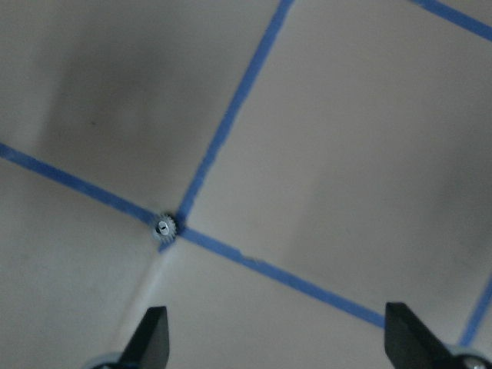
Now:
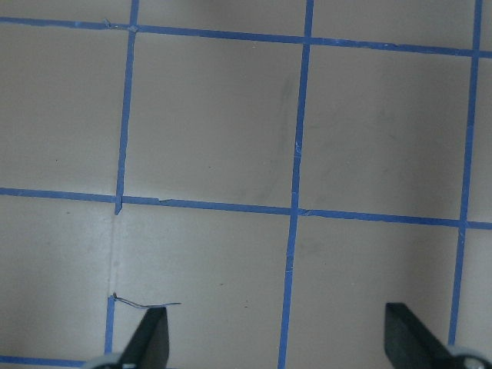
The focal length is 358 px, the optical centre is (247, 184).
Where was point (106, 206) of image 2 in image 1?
[148, 231]
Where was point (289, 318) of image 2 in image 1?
out of view
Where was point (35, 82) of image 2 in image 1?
out of view
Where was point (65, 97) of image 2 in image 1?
[148, 21]
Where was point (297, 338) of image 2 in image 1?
out of view
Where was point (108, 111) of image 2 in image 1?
[210, 73]
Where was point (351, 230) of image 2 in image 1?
out of view
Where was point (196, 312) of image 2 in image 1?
out of view
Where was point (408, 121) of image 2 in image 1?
out of view
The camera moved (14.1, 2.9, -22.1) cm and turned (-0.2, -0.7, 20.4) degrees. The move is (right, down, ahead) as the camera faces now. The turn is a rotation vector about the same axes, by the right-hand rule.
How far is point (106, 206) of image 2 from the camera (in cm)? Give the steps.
In image 1: (148, 231)
Lens distortion: small
Corrected for the turn = (148, 231) rotated by (0.2, 0.7, -20.4) degrees = (175, 260)
Parallax in x = 175 - 106 = 69 px
Pixels from centre = 175 - 247 = -72 px
Depth = (focal length * move right - pixels from centre * move ahead) / parallax = (358 * 14.1 - (-72) * (-22.1)) / 69 = (5047.8 - 1591.2) / 69 = 3456.6 / 69 = 50.1 cm
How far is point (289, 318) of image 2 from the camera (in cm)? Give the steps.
In image 1: out of view, so can't triangulate
Estimated depth ~ 50.5 cm
